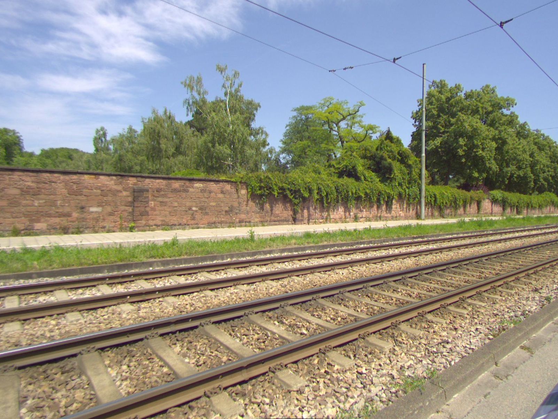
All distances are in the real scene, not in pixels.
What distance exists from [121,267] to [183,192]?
23.7 feet

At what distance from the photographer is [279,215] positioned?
17454 millimetres

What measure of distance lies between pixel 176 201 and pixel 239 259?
6.45 m

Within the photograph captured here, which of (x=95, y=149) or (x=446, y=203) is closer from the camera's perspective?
(x=446, y=203)

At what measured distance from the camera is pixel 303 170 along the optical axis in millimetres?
19699

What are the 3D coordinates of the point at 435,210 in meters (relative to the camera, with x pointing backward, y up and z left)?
(-28.20, -0.11, -13.06)

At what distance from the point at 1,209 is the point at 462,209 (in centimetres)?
3345

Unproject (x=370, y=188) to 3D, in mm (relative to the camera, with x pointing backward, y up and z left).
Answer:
(-21850, 1270, -5883)

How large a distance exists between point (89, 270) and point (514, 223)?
2465 cm

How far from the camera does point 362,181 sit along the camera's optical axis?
72.0 ft

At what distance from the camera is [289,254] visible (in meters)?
9.92

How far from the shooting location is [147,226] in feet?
44.4

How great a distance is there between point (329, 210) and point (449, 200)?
15.6 meters

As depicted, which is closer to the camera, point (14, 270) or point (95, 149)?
point (14, 270)

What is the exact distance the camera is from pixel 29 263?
6889mm

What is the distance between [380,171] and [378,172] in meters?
0.38

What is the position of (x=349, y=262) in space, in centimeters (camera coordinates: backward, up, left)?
(-843, -124, -173)

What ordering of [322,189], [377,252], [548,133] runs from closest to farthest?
[377,252] → [322,189] → [548,133]

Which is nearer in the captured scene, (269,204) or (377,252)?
(377,252)

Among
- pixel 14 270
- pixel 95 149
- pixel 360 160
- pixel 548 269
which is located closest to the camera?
pixel 14 270

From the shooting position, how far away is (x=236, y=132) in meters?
30.9

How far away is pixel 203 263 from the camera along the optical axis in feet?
27.9

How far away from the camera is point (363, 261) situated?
8776 millimetres
